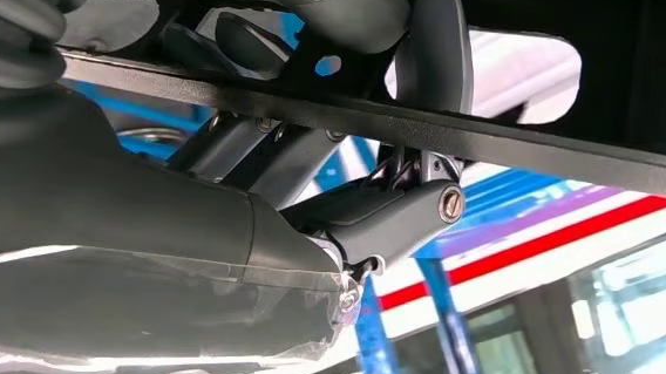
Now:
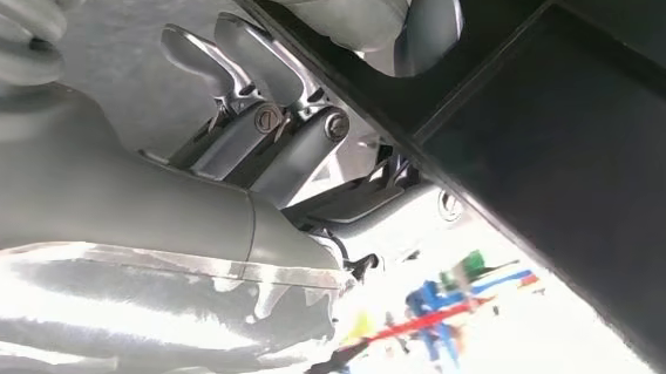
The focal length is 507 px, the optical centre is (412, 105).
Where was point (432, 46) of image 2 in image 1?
moved
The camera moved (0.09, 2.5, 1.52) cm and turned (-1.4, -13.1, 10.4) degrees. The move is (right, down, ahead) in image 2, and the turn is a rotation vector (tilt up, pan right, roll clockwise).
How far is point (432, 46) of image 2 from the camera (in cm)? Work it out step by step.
In image 1: it moved, so can't triangulate
Depth ~ 11.7 cm
